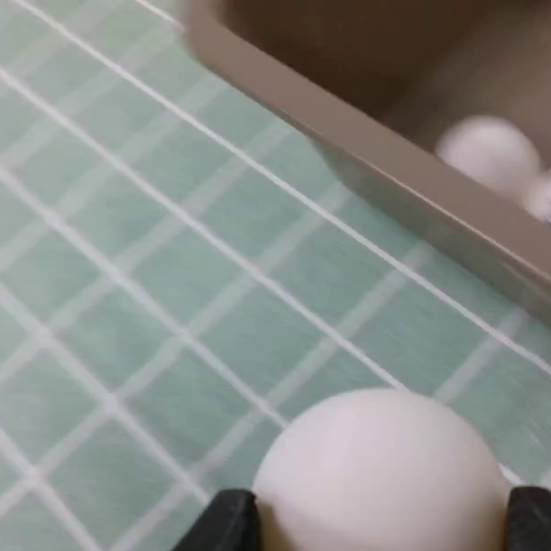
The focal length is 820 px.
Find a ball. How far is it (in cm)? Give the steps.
Position in the image: (379, 483)
Edges: (261, 518), (503, 518)
Apparent size = 503 − 261 = 242 px
True size ≈ 3.3 cm
Distance = focal length × true size ÷ apparent size = 820 × 3.3 ÷ 242 = 11.2 cm
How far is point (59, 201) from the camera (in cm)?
37.9
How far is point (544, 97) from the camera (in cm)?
34.4
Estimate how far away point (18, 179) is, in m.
0.393
